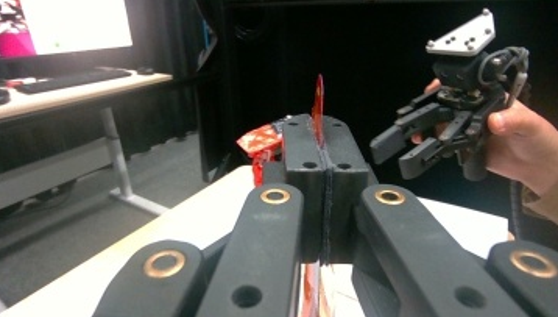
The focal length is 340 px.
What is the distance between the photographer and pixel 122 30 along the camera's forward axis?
177.0 cm

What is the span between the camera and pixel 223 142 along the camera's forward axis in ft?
5.845

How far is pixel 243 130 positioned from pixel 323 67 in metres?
0.551

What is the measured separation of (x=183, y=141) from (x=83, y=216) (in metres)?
1.111

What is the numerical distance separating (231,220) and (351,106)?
0.946 meters

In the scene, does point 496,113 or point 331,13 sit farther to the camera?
point 331,13

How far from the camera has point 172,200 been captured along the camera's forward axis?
1.975 m

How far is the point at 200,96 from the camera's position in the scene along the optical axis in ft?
5.295

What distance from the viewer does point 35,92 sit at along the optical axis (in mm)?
1325

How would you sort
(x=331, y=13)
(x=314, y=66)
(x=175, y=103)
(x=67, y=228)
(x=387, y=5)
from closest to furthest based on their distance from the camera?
(x=387, y=5) < (x=331, y=13) < (x=314, y=66) < (x=67, y=228) < (x=175, y=103)

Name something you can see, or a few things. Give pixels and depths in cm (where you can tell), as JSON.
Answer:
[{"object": "bag", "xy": [318, 105]}, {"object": "monitor", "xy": [45, 11], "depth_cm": 150.9}]

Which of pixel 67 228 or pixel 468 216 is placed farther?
pixel 67 228

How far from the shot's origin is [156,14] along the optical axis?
2.415 metres

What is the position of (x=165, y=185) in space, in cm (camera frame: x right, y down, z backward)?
(-71.0, 16.7, -215.4)

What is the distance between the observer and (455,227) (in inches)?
22.24

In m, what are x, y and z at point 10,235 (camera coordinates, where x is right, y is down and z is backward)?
(-1.361, 0.387, -1.744)

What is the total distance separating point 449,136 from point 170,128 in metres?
2.658

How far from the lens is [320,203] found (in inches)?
3.50
